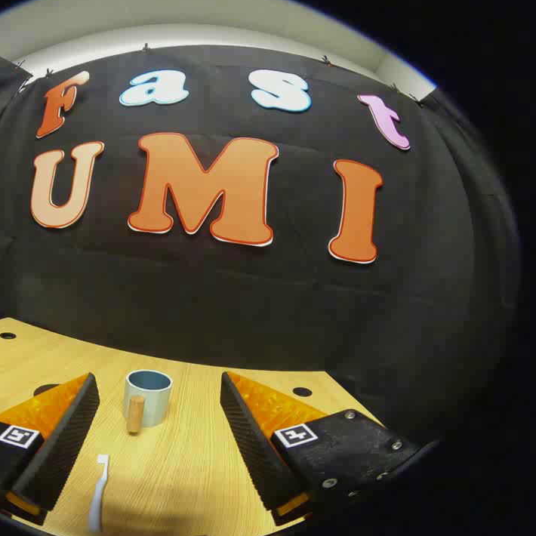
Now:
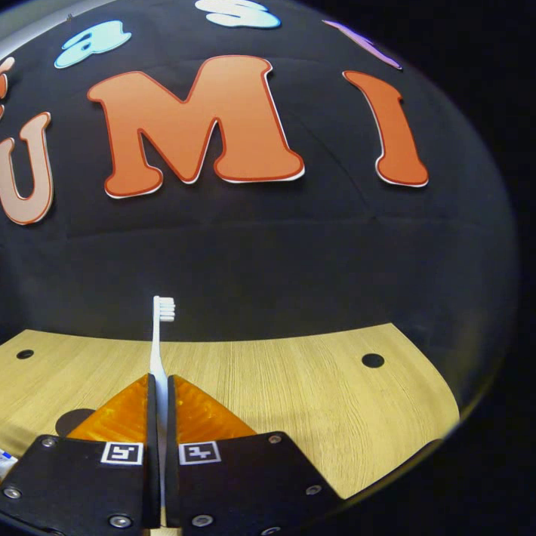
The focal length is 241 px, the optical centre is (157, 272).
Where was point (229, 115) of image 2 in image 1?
[233, 190]
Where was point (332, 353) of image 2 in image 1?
[269, 385]
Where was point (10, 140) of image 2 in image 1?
[61, 152]
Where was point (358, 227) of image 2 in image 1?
[304, 288]
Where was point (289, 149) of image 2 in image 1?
[265, 223]
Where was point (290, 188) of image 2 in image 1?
[258, 251]
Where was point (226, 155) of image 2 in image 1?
[220, 219]
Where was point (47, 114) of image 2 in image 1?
[101, 144]
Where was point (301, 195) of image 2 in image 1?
[264, 258]
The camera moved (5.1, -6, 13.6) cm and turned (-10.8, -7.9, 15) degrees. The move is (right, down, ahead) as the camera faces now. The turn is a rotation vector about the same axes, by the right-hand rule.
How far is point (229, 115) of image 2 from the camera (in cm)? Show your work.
In image 1: (233, 190)
Lens distortion: too large to triangulate
Depth: about 30.9 cm
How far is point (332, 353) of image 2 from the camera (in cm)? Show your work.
In image 1: (269, 385)
Lens distortion: too large to triangulate
Depth: about 38.1 cm
